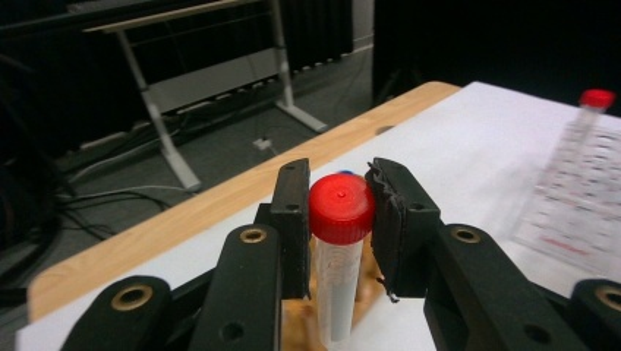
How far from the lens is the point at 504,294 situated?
0.054m

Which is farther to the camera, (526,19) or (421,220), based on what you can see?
(526,19)

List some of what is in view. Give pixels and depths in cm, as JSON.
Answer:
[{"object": "red cap", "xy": [341, 208], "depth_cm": 8.9}]

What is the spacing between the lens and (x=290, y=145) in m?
1.676

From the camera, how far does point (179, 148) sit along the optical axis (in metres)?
1.767

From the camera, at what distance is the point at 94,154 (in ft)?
5.877

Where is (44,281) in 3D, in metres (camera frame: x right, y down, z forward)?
(-0.317, 0.126, 0.376)

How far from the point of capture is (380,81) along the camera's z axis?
1603 millimetres

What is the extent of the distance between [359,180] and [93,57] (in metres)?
2.085

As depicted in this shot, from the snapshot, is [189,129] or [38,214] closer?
[38,214]

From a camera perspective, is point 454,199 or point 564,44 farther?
point 564,44

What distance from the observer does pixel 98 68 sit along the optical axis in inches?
68.07

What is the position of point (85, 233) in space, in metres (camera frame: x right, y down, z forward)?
(-0.943, 0.241, 1.323)

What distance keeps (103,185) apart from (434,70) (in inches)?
65.46

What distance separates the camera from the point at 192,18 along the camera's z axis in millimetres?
1727

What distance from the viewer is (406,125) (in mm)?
546

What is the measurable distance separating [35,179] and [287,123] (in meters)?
1.189

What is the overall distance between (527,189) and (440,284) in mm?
407
